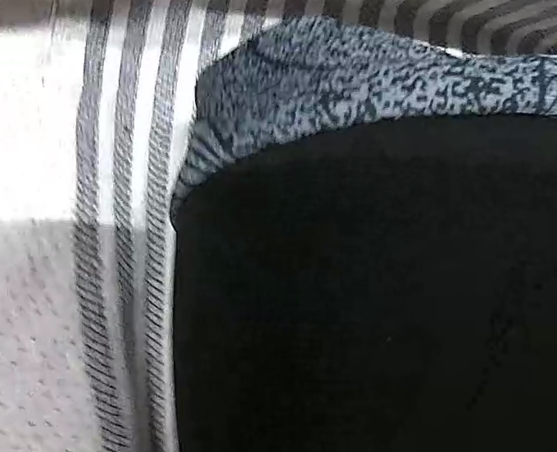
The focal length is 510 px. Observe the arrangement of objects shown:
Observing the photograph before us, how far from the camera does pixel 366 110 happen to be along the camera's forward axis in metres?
0.113

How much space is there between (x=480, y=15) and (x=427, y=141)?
7.2cm

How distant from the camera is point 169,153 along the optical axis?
6.15 inches

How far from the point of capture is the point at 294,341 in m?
0.099

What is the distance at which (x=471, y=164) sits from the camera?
10.4 cm

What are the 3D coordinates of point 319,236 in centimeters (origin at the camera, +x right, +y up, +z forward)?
(0.8, -0.2, 10.4)

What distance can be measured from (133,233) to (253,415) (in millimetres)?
70

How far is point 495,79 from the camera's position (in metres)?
0.109

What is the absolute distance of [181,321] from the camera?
11.5 cm

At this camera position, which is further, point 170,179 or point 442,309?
point 170,179

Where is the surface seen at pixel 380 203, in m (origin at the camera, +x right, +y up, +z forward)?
(0.021, 0.005, 0.104)

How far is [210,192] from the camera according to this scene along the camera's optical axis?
0.118 m

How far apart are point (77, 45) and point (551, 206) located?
0.471 ft

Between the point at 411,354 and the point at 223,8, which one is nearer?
the point at 411,354

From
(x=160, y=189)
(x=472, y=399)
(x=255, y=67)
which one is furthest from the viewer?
(x=160, y=189)

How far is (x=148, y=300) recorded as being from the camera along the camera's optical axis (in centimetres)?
14.3

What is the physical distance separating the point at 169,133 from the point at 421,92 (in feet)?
0.267
